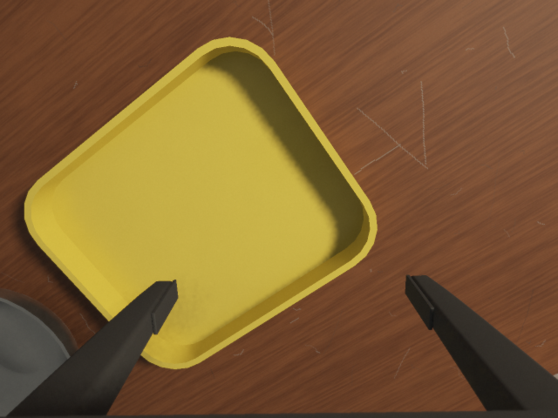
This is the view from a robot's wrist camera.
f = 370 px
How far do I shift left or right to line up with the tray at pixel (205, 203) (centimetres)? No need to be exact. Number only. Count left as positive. 7
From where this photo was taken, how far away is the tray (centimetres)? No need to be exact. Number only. 29
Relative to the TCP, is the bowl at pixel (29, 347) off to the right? no
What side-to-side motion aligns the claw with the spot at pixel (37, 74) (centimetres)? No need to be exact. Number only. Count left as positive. 18
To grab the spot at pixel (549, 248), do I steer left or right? right
